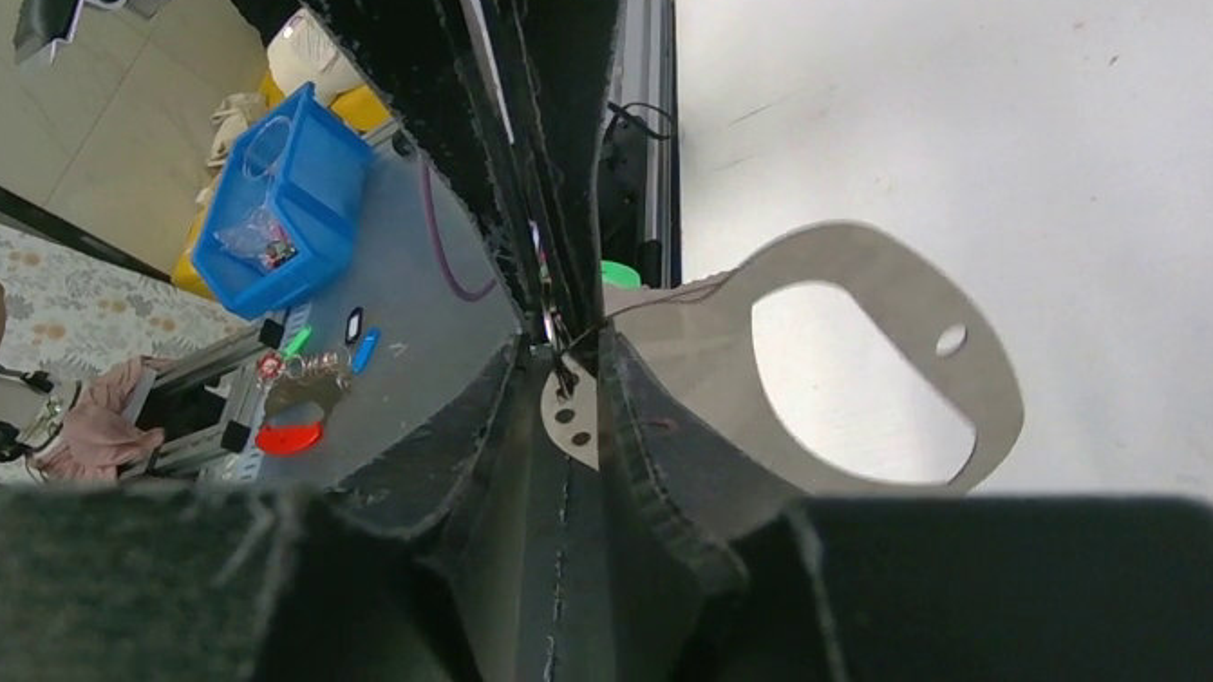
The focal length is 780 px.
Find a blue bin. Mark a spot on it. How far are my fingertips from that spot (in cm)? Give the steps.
Where the fingertips would meet: pixel (563, 348), depth ≈ 14.9 cm
Blue bin: pixel (300, 158), depth ≈ 86.7 cm
Forward = object depth - fingertip depth = 86.7 - 14.9 = 71.8 cm
Right of the fingertips ≈ -29.9 cm
Down from the fingertips ≈ -12.5 cm
Total distance = sqrt(forward^2 + right^2 + down^2) = sqrt(71.8^2 + (-29.9)^2 + (-12.5)^2) = 78.8 cm
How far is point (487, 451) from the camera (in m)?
0.088
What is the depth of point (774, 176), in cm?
53.1
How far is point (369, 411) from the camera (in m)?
0.691
